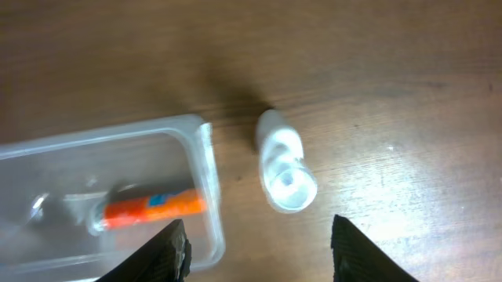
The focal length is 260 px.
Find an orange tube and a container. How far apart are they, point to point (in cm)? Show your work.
Orange tube: pixel (165, 206), depth ≈ 27.5 cm
Container: pixel (142, 159), depth ≈ 29.4 cm
Gap across the image ≈ 5.9 cm
Depth gap = 29.4 - 27.5 = 1.9 cm
Total distance = √(gap across the image² + depth gap²) = √(5.9² + 1.9²) = 6.2 cm
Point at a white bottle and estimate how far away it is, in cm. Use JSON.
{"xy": [288, 179], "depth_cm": 18.1}
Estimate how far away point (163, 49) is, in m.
0.262
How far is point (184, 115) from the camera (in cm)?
28.1
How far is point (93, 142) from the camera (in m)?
0.288
